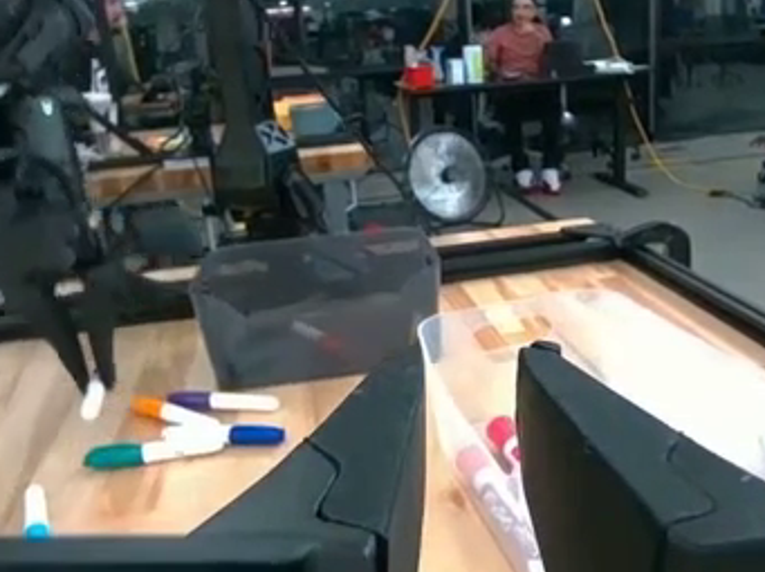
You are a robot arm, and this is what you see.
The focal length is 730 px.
1. Please say distance from gripper finger tip until the marker at column 37, row 501. In mm, please. Return JSON.
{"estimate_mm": 430}
